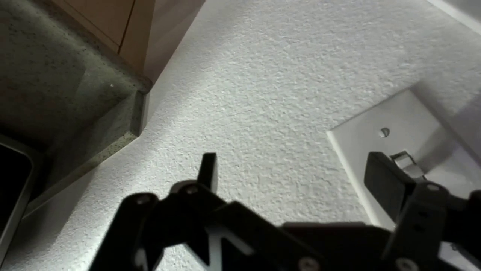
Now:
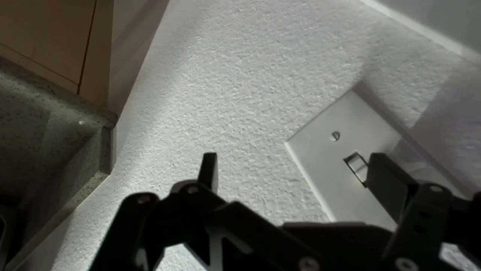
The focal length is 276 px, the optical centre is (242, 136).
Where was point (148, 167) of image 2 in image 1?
[179, 135]
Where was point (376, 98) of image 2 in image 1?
[434, 101]
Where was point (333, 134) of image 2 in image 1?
[383, 130]
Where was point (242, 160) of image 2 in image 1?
[278, 142]
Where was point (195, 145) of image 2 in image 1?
[230, 121]
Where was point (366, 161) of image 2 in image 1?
[415, 161]
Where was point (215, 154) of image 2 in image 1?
moved
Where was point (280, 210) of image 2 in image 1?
[314, 196]
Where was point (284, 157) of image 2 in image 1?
[324, 146]
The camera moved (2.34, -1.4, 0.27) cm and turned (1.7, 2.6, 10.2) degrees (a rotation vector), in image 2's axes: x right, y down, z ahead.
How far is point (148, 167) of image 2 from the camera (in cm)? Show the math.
Match in image 1: (179, 135)
Lens distortion: small
Without the rotation = (179, 135) rotated by (-1.7, -2.6, -10.2) degrees = (167, 156)
Disparity in x = 167 - 148 = 19 px
Pixels from centre = 167 - 242 = -75 px
Depth = (focal length × move right - pixels from centre × move ahead) / disparity = (276 × 2.34 - (-75) × 0.27) / 19 = (645.84 - (-20.25)) / 19 = 666.09 / 19 = 35.1 cm
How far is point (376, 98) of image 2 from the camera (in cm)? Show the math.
Match in image 1: (434, 101)
Lens distortion: small
Without the rotation = (434, 101) rotated by (-1.7, -2.6, -10.2) degrees = (407, 79)
Disparity in x = 407 - 376 = 31 px
Pixels from centre = 407 - 242 = 165 px
Depth = (focal length × move right - pixels from centre × move ahead) / disparity = (276 × 2.34 - 165 × 0.27) / 31 = (645.84 - 44.55) / 31 = 601.29 / 31 = 19.4 cm
